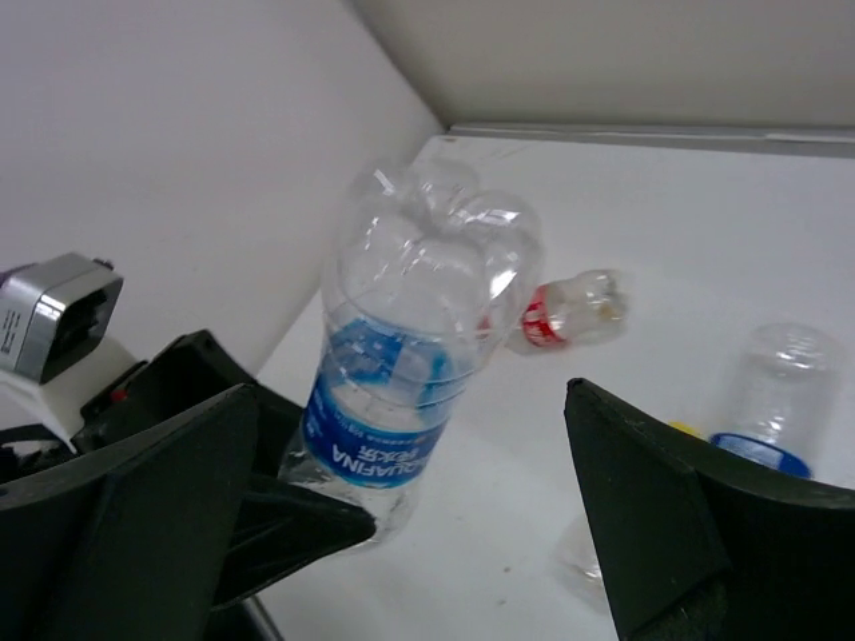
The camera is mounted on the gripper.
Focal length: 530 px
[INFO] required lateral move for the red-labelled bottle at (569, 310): Right.
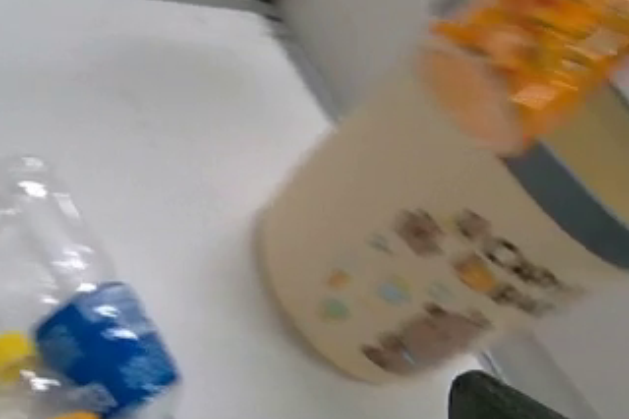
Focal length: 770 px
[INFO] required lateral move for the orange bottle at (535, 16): Right.
